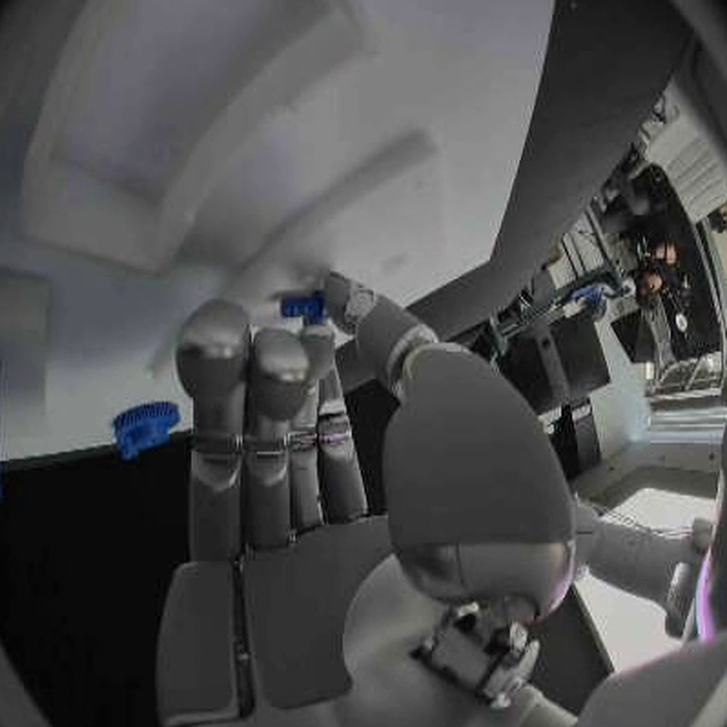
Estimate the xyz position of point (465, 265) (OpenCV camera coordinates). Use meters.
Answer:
(0.088, -0.069, 0.195)

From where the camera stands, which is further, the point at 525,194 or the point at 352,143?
the point at 525,194

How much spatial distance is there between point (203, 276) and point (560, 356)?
1.25m

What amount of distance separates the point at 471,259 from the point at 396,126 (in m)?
0.15

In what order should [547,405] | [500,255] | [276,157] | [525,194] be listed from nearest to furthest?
1. [276,157]
2. [525,194]
3. [500,255]
4. [547,405]

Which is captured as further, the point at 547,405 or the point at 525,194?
the point at 547,405

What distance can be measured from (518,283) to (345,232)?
0.38 meters

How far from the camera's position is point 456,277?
214mm

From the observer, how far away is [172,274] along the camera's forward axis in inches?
2.97

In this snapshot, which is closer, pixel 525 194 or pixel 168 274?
pixel 168 274

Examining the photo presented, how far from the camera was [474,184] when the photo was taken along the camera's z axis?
0.341 ft

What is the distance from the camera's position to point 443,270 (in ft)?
0.61

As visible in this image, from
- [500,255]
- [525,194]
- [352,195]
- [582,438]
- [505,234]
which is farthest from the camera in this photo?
[582,438]

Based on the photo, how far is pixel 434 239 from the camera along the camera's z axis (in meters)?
0.13

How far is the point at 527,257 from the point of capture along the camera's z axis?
0.825ft

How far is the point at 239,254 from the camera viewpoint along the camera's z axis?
87 mm

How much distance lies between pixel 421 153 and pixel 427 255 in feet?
0.25

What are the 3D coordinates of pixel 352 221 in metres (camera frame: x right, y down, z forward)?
(-0.004, -0.046, 0.092)

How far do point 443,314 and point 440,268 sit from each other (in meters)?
0.17

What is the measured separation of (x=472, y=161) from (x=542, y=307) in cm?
107.5

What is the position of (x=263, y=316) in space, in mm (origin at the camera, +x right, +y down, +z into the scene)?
(-54, -21, 125)

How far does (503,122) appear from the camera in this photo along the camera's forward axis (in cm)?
7.2

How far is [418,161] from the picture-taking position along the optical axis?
76mm
